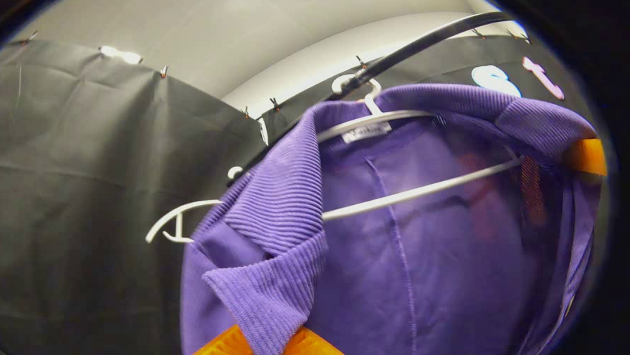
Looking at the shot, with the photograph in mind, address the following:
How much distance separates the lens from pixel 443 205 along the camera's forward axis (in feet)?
0.65

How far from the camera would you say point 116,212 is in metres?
0.41

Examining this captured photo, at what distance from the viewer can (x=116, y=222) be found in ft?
1.32

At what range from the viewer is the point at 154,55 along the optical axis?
1580 mm

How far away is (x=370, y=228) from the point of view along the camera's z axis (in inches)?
8.09

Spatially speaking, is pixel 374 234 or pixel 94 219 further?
pixel 94 219

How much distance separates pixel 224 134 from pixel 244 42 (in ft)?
5.58

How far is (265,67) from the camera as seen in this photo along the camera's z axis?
2.39 m

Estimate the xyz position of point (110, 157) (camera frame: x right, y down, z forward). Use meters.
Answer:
(-0.574, -0.094, 0.447)

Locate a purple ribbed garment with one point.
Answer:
(427, 261)

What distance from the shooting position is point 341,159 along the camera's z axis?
0.24 m

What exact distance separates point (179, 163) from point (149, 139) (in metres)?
0.15

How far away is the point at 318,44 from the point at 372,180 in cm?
254.7

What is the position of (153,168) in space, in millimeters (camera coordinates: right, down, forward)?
(-505, -50, 581)

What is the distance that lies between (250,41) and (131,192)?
2.24 metres

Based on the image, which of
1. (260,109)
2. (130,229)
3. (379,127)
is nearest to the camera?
(379,127)

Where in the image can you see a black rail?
(419, 45)

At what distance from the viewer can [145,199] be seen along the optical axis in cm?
51.2

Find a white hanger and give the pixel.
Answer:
(419, 191)

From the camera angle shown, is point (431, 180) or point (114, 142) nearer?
point (431, 180)
